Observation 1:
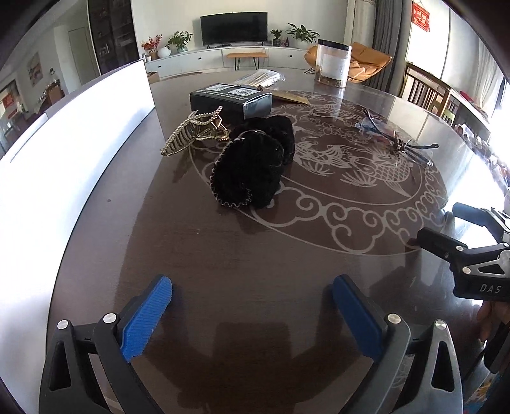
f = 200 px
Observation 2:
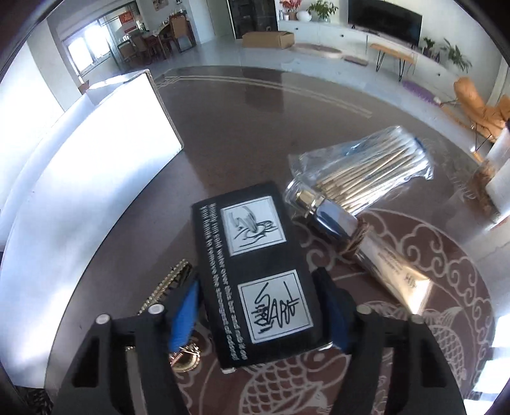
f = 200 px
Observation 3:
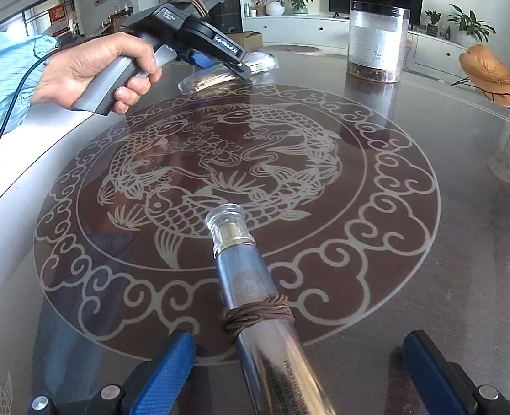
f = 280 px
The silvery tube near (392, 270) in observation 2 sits 9 cm from the camera.
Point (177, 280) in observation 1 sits 11 cm from the camera.
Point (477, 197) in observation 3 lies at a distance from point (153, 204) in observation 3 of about 22 cm.
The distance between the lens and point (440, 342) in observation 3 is 9 cm.
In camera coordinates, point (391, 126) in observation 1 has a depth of 24 cm.
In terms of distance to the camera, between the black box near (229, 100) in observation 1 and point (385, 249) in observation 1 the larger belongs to the black box near (229, 100) in observation 1.
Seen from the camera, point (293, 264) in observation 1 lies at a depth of 12 cm.
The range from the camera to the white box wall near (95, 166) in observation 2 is 11 cm.
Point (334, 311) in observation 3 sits 11 cm from the camera.
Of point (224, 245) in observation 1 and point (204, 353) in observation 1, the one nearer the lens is point (204, 353) in observation 1.
